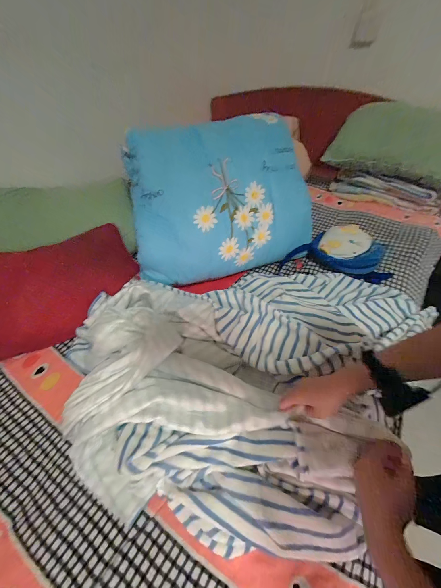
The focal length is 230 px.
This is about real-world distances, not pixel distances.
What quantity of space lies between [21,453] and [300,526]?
654mm

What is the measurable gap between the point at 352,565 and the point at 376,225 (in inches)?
44.62

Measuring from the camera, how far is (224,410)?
50.2 cm

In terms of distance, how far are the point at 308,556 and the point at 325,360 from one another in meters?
0.342

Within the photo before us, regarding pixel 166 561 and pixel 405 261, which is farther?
pixel 405 261

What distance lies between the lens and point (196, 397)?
1.694ft

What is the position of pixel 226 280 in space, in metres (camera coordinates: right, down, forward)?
(0.028, -0.058, 1.001)

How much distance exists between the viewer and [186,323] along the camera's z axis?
2.195ft

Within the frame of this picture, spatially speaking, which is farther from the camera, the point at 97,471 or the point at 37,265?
the point at 37,265

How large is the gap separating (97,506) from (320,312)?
2.283 ft

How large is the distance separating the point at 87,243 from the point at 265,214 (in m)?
0.659

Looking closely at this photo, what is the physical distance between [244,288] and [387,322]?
1.426 feet

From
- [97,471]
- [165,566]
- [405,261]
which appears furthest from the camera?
[405,261]

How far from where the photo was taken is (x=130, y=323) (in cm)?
62.9

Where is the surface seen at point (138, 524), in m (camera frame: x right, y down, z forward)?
(-0.168, 0.475, 0.465)

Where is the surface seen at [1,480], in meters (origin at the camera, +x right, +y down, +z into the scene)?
(-0.509, 0.433, 0.523)

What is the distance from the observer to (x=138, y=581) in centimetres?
40.9

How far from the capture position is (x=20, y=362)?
2.252ft

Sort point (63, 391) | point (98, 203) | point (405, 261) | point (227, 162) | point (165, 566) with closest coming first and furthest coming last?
point (165, 566)
point (63, 391)
point (227, 162)
point (405, 261)
point (98, 203)

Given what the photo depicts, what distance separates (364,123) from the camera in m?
0.957

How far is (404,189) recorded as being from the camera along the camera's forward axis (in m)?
1.007

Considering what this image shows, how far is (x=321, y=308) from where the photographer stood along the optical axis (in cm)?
66.6

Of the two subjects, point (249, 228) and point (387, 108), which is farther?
point (387, 108)
